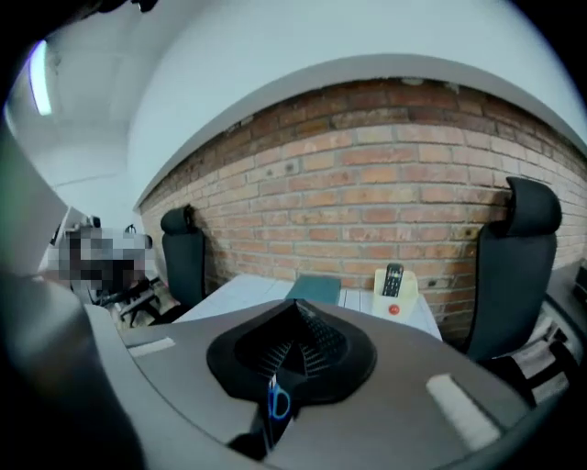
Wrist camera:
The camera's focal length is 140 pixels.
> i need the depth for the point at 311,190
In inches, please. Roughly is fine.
17 in.
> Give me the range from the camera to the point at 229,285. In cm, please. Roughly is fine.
58 cm.
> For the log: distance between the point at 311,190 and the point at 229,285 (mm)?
541 mm.
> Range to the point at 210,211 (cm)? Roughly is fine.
68 cm.
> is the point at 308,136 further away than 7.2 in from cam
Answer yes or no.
Yes.
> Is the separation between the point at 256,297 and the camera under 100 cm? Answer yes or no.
Yes.
